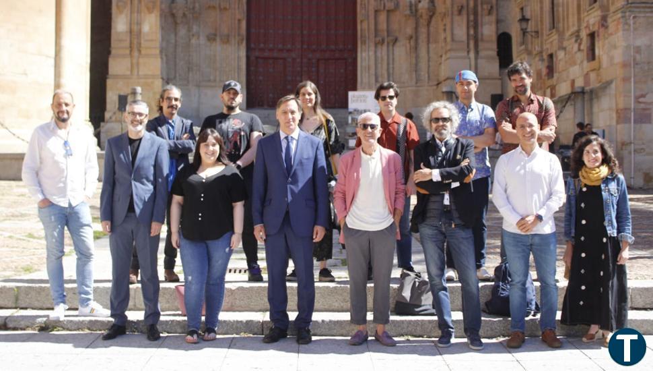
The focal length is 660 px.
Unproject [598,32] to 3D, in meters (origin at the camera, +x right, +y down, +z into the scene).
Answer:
(7.27, -4.10, 17.77)

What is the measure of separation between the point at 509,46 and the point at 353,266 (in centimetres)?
2212

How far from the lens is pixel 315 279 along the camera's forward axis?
22.4 ft

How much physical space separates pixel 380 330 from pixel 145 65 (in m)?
19.6

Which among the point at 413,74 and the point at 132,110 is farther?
the point at 413,74

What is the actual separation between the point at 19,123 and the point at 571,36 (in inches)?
618

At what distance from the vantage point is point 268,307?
257 inches

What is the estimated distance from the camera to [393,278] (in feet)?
22.1

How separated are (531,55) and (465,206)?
19.0 m

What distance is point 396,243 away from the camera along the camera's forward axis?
273 inches

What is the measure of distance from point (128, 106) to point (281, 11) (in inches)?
836

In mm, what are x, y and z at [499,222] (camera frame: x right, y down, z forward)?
(3000, 647, 11492)

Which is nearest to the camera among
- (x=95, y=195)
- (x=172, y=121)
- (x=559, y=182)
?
(x=559, y=182)

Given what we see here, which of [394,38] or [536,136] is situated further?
[394,38]

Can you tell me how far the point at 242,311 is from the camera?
651 centimetres

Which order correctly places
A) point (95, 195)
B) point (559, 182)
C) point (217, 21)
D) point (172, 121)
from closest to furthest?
1. point (559, 182)
2. point (172, 121)
3. point (95, 195)
4. point (217, 21)

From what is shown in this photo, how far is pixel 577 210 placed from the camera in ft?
19.3

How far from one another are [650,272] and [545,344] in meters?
2.09

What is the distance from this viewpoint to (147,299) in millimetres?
5930

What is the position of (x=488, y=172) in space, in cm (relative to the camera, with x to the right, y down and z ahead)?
(157, -13, 643)

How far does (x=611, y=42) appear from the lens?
55.9 ft

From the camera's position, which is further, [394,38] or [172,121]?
[394,38]

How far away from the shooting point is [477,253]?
21.2 feet
